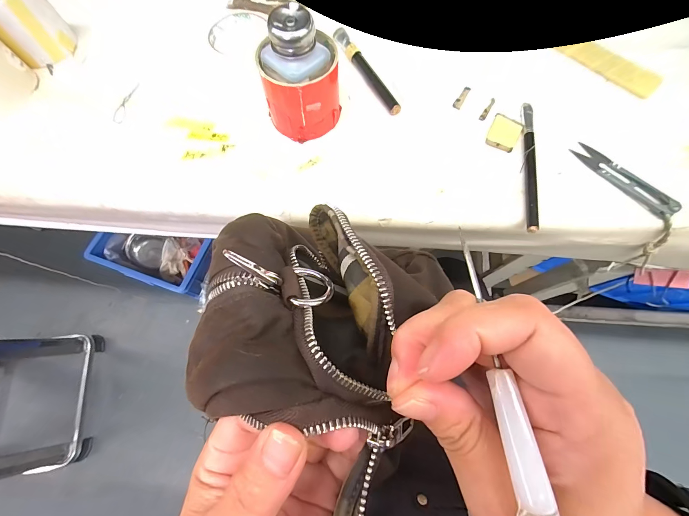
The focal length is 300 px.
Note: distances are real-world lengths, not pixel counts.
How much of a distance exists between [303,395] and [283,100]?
280 millimetres

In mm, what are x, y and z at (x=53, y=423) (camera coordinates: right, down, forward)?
(-1085, 617, 1099)

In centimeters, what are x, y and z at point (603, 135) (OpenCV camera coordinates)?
(27.4, -13.0, 31.3)

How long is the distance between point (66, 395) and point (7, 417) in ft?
0.505

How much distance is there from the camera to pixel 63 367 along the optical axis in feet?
3.670

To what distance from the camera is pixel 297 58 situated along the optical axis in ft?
0.882

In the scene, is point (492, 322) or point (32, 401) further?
point (32, 401)

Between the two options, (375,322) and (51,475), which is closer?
(375,322)

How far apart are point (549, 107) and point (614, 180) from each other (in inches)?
4.15

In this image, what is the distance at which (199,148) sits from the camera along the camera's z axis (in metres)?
0.329

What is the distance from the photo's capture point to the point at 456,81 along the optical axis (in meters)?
0.340

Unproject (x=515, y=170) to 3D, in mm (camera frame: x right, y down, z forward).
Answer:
(176, -90, 303)

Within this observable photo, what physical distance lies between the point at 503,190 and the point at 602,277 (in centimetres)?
37.6

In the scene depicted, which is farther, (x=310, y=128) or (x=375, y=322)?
(x=310, y=128)

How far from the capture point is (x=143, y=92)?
1.183 feet

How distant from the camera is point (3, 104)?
0.360 m

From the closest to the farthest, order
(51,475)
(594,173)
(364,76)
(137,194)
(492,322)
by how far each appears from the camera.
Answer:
(492,322), (594,173), (137,194), (364,76), (51,475)

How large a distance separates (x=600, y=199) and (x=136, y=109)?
1.675ft

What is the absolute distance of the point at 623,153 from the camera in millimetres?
298

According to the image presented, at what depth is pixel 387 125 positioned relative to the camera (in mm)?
340

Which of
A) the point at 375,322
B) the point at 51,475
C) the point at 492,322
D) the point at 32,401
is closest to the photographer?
the point at 492,322

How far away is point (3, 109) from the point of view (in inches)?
14.23

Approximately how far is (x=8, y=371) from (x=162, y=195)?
4.060 feet
